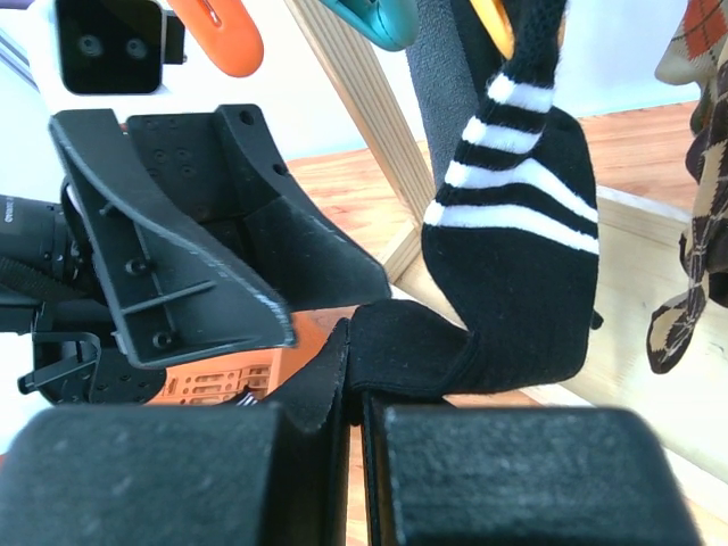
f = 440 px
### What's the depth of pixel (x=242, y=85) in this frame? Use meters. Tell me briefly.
That's 0.729 m.

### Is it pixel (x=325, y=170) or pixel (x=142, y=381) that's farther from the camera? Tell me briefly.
It's pixel (x=325, y=170).

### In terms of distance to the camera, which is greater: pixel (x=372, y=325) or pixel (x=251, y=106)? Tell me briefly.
The farther one is pixel (x=251, y=106).

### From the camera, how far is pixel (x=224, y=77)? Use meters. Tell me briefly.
Roughly 0.723 m.

